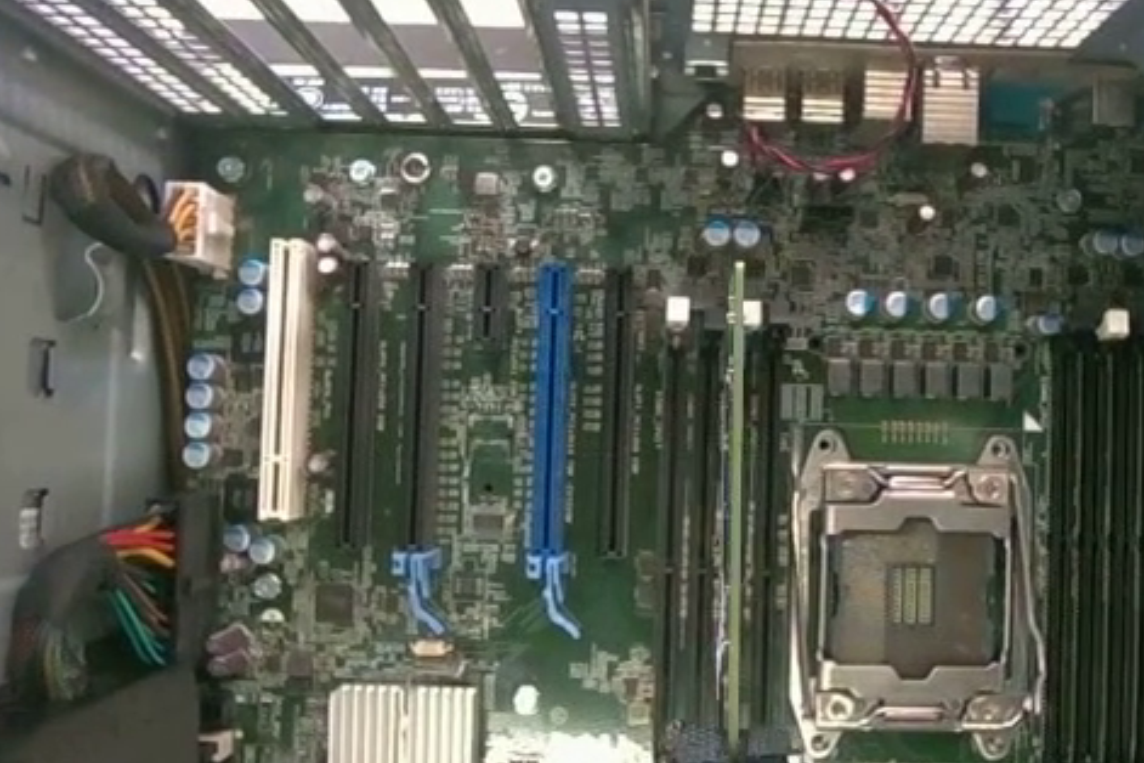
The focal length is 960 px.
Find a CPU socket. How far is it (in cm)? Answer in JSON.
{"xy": [914, 620], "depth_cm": 30.2}
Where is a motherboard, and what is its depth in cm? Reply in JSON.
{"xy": [618, 448], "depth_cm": 30.2}
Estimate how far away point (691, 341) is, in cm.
30.2
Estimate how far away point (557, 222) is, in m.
0.307
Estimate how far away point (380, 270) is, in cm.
30.4
